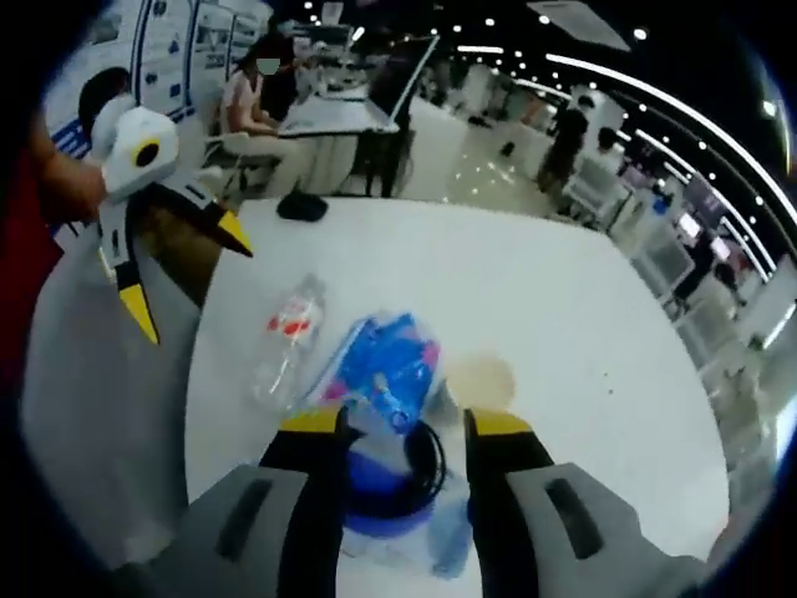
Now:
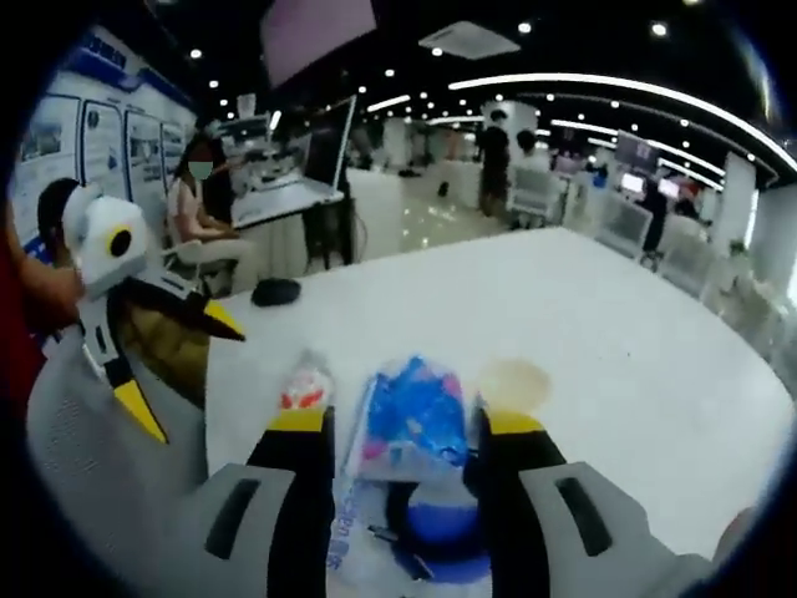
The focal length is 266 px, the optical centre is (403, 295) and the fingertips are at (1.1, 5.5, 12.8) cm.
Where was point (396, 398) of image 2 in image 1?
[377, 348]
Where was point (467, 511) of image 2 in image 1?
[401, 474]
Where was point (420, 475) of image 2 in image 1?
[367, 428]
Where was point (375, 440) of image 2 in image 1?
[340, 384]
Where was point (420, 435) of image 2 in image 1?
[381, 392]
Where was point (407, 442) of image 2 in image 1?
[363, 398]
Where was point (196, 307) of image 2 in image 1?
[212, 218]
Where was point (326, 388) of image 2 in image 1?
[315, 319]
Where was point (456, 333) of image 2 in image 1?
[457, 302]
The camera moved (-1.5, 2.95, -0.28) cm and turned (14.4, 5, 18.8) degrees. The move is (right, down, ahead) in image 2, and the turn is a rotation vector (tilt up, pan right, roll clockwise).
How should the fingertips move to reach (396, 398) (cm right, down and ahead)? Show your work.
Same point in image 1: (377, 348)
Lens distortion: too large to triangulate
Estimated depth ≈ 24.6 cm
Right of the camera ≈ -0.7 cm
Down from the camera ≈ 10.1 cm
Offset = (right, down, depth) − fingertips = (-0.7, 10.1, 24.6) − (1.1, 5.5, 12.8) = (-1.8, 4.6, 11.8) cm
Between the fingers? no
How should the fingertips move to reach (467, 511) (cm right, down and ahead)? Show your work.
Same point in image 1: (401, 474)
Lens distortion: too large to triangulate
Estimated depth ≈ 16.2 cm
Right of the camera ≈ 5.3 cm
Down from the camera ≈ 18.1 cm
Offset = (right, down, depth) − fingertips = (5.3, 18.1, 16.2) − (1.1, 5.5, 12.8) = (4.2, 12.6, 3.4) cm
Between the fingers? no
